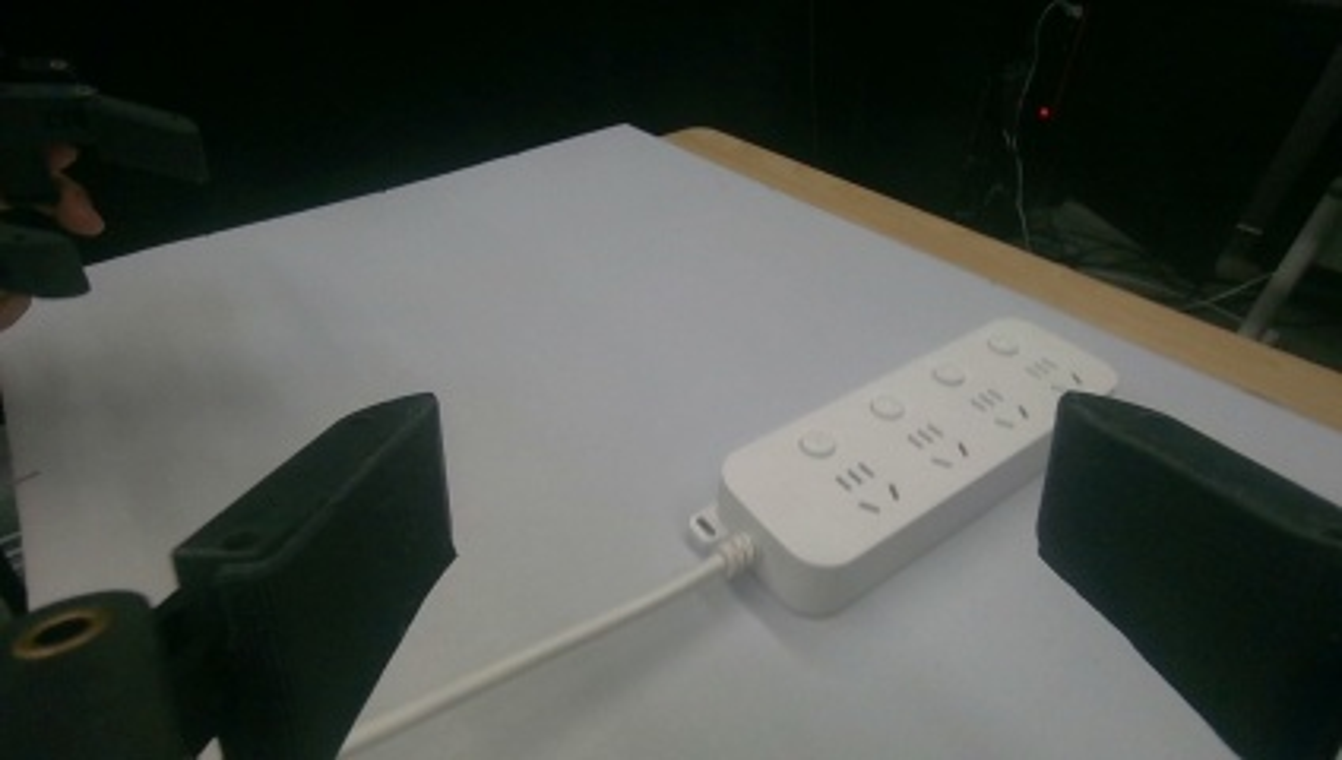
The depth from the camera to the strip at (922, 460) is 28.1 centimetres.
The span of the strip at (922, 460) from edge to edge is 7.3 centimetres.
